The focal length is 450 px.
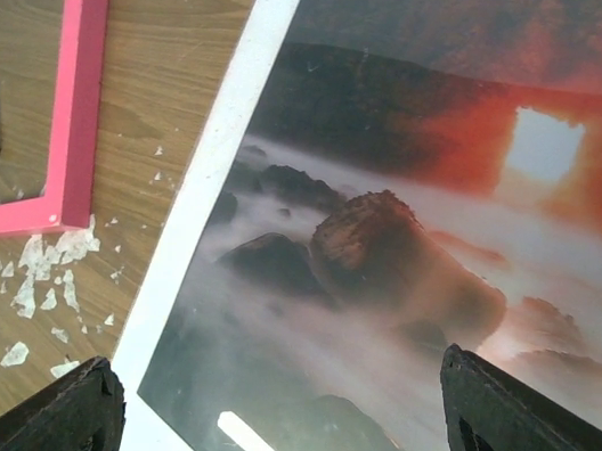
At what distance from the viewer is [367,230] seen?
6.97 inches

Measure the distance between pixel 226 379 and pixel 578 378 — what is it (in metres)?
0.136

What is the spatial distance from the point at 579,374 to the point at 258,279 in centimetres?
12.2

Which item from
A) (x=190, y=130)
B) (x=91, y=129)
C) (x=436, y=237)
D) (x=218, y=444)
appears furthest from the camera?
(x=91, y=129)

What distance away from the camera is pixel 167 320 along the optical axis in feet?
0.739

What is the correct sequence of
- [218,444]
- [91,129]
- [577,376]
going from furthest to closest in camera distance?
[91,129]
[218,444]
[577,376]

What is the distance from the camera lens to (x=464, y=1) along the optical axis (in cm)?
17.1

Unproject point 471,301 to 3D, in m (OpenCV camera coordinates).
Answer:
(0.058, 0.026, 0.155)

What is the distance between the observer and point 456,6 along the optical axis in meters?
0.172

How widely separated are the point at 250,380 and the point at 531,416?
0.147 meters

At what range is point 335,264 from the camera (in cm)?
18.2

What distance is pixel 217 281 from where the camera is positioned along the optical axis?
21.2cm

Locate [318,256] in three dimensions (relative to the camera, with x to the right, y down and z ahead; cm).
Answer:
(0.7, 1.3, 18.7)

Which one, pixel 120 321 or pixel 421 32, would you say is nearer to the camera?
pixel 421 32

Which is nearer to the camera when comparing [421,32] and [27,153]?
[421,32]

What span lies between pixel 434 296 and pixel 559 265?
0.040 m

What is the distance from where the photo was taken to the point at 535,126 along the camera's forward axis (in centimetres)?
15.3

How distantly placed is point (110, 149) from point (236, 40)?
0.361 ft

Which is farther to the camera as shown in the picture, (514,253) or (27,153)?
(27,153)

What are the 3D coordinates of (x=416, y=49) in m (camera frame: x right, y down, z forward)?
(0.045, -0.070, 0.178)

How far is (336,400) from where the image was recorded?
17.4cm

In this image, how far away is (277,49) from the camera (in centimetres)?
21.3

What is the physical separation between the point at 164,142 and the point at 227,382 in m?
0.135
